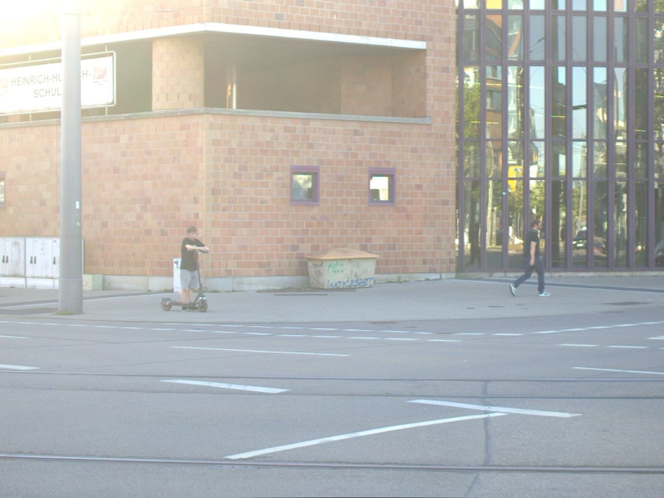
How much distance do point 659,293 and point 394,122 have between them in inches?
343

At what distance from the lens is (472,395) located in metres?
12.8

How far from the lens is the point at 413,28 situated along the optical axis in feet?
125

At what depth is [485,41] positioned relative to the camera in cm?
3970

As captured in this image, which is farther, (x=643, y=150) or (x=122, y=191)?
(x=643, y=150)

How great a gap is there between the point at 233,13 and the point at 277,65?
7.79 metres

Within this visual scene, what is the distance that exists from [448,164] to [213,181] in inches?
280

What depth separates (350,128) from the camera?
37.0 m

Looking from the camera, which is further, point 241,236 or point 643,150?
point 643,150

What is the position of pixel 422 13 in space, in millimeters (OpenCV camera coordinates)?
(2418, -6280, 38111)

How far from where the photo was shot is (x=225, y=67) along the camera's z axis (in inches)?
1703

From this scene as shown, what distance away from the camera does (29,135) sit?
1566 inches

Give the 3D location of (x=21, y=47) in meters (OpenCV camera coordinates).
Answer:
(-8.69, -5.60, 39.91)

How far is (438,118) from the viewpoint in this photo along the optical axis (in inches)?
1511

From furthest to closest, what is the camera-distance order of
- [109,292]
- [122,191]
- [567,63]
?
[567,63], [122,191], [109,292]

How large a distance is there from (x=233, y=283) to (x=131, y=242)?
11.4 feet

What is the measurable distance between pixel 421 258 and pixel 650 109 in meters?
8.09

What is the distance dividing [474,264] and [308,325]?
1645cm

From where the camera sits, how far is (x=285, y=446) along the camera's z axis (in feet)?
32.2

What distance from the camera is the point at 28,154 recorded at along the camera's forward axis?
3986 centimetres

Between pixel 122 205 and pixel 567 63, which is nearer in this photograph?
pixel 122 205

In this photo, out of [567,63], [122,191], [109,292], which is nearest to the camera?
[109,292]

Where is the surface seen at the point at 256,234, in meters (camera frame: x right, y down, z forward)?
(-1.88, -0.37, 35.59)
